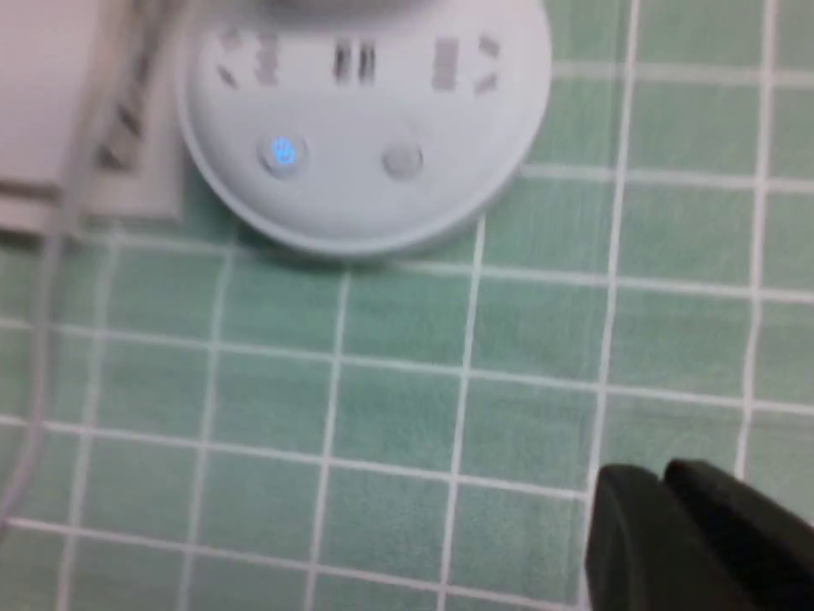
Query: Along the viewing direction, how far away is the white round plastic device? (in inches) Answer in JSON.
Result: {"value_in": 10.6}
